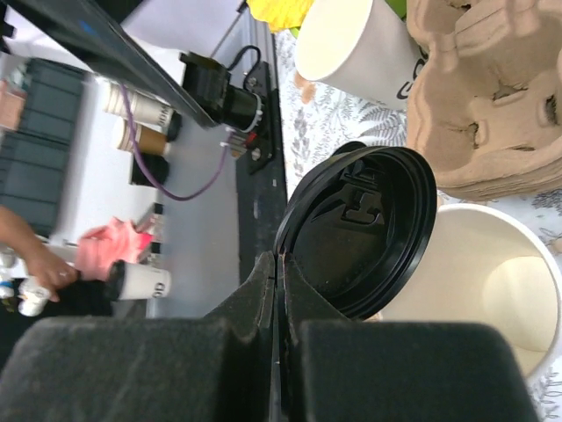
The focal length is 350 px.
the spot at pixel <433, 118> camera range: 23 centimetres.
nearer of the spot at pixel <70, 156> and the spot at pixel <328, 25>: The spot at pixel <328, 25>.
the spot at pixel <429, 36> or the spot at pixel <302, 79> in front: The spot at pixel <429, 36>.
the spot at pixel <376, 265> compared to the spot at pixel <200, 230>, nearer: The spot at pixel <376, 265>.
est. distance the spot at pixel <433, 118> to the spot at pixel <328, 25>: 12 centimetres.
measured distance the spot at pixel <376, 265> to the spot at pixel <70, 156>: 253 centimetres.
